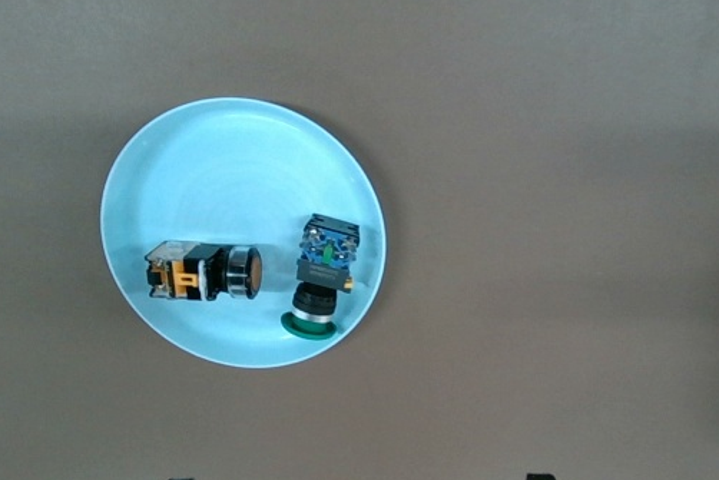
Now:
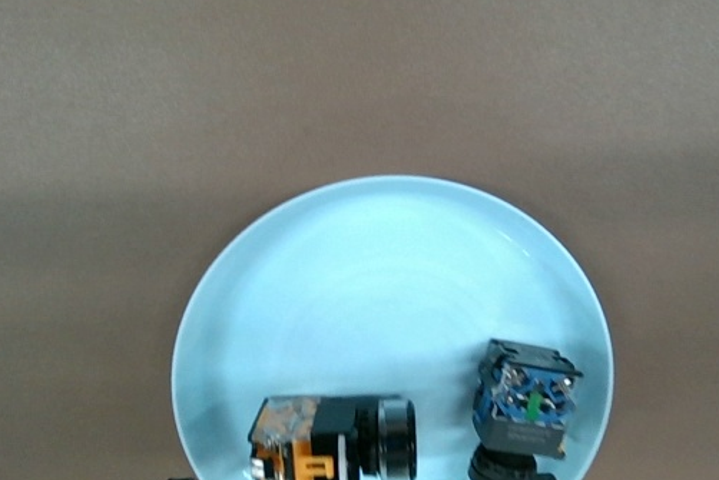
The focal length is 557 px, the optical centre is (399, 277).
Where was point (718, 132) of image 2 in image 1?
[466, 86]
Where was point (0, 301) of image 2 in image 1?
out of view
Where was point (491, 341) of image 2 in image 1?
[313, 215]
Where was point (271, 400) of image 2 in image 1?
[169, 242]
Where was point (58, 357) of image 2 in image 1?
[30, 201]
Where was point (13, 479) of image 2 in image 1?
[1, 281]
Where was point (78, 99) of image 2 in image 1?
[42, 30]
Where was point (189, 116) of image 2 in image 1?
[115, 47]
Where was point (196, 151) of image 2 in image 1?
[120, 71]
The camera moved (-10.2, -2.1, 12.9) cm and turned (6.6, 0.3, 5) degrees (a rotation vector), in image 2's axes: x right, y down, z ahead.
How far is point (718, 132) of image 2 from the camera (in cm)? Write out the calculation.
In image 1: (466, 86)
Lens distortion: small
Corrected for the turn = (466, 86) rotated by (-6.6, -0.3, -5) degrees = (447, 151)
Disparity in x = 447 − 718 = -271 px
Pixels from centre = 447 − 399 = 48 px
Depth = (focal length × move right − pixels from centre × move ahead) / disparity = (557 × (-10.2) − 48 × 12.9) / (-271) = (-5681.4 − 619.2) / (-271) = -6300.6 / (-271) = 23.2 cm
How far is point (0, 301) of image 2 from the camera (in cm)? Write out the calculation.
In image 1: out of view, so can't triangulate
Estimated depth ≈ 23.5 cm
